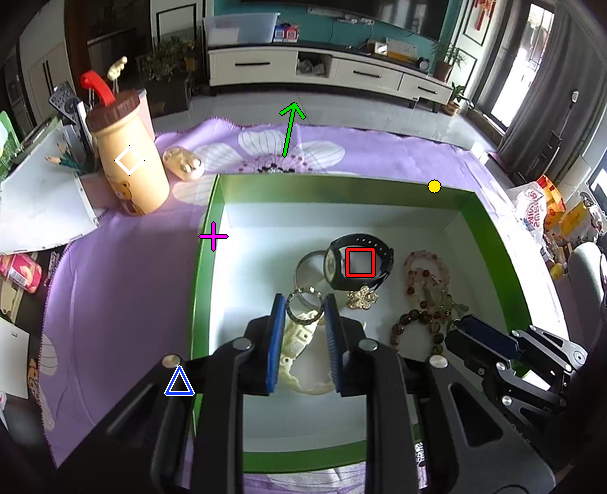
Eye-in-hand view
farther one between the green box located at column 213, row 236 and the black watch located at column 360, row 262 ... black watch
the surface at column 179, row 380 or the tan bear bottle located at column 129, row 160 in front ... surface at column 179, row 380
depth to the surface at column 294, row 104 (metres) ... 1.363
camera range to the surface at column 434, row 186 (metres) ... 0.205
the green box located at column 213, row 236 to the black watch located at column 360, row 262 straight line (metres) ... 0.142
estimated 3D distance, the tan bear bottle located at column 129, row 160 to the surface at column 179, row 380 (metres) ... 0.220
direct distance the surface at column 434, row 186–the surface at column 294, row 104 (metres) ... 1.451
